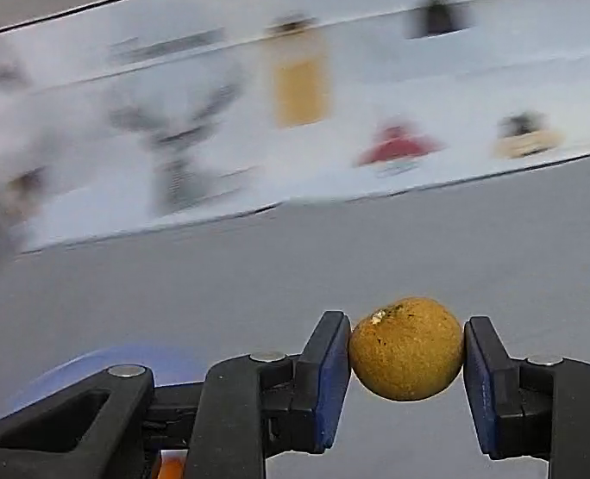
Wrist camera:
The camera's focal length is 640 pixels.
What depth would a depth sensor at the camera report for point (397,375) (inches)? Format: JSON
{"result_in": 5.1}

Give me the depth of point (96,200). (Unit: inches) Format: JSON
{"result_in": 30.0}

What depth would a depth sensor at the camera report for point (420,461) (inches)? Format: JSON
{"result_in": 14.7}

